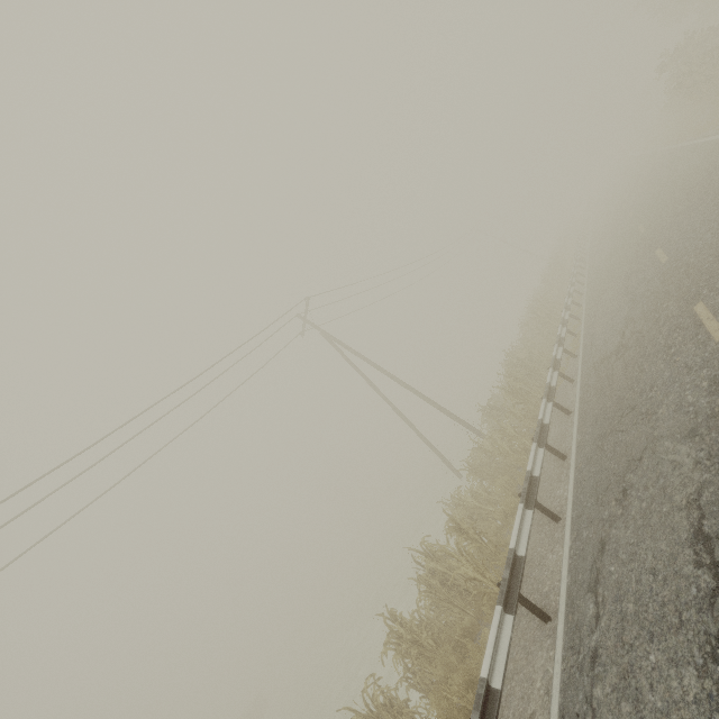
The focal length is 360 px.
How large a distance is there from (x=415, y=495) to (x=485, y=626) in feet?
112

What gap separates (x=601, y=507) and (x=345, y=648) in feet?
75.0

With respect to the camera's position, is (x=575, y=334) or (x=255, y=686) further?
(x=255, y=686)

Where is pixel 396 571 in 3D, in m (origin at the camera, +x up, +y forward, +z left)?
(-13.49, 22.91, -2.33)

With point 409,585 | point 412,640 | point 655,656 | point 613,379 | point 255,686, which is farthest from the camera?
point 255,686

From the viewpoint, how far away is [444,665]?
7.05 meters

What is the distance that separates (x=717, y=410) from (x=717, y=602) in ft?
8.52

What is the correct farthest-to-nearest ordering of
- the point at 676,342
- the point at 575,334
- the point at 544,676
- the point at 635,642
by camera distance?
the point at 575,334, the point at 676,342, the point at 544,676, the point at 635,642

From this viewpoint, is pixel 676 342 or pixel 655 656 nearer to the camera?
pixel 655 656

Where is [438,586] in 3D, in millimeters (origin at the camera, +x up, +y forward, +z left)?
(-5255, 8305, -1830)

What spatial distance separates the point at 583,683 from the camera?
4.17 metres

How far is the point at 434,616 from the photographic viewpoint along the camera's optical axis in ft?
29.3

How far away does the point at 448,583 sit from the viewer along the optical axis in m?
8.13

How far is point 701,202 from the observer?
34.3ft

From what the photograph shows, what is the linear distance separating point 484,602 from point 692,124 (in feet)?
95.2

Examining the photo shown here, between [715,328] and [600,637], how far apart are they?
5.14 metres

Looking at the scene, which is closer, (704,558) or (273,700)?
(704,558)

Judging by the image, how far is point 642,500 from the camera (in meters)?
5.08

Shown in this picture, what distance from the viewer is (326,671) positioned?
908 inches

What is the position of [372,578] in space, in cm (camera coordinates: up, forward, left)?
(-1813, 2983, -107)
